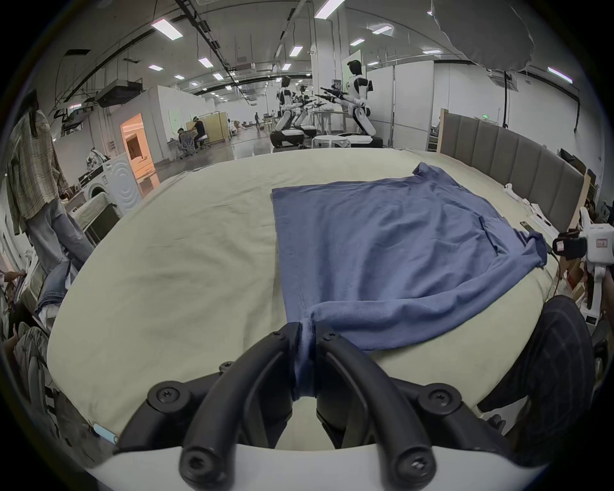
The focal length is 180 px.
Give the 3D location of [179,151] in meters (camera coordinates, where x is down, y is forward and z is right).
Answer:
(-3.360, 4.782, -4.489)

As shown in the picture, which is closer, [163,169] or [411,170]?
[411,170]

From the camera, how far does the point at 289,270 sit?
0.239 meters

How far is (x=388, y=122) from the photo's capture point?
2864 millimetres

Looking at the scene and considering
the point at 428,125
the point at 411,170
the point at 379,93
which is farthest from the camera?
the point at 379,93

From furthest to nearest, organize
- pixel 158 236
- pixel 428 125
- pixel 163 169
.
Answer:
pixel 163 169 → pixel 428 125 → pixel 158 236

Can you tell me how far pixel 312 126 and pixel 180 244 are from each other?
17.350ft

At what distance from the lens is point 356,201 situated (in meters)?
0.379

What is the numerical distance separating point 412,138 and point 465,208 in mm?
3087

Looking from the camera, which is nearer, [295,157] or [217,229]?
[217,229]

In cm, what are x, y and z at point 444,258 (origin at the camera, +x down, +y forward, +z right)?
(1.8, 22.6, 20.9)

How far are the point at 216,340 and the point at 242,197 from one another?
381 mm

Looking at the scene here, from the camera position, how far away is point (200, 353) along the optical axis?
156 mm

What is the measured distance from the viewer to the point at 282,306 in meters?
0.205

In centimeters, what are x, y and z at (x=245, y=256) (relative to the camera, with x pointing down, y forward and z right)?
(1.6, 27.4, -9.7)

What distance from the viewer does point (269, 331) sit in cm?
18.1

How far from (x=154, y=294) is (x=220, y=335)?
0.496 ft

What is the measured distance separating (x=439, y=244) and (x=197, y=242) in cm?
42.5

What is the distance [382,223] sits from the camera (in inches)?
11.24

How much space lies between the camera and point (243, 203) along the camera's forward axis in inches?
16.65

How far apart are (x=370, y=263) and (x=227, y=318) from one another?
193mm

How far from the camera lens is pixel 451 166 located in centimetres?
74.6

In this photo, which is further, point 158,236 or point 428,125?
point 428,125
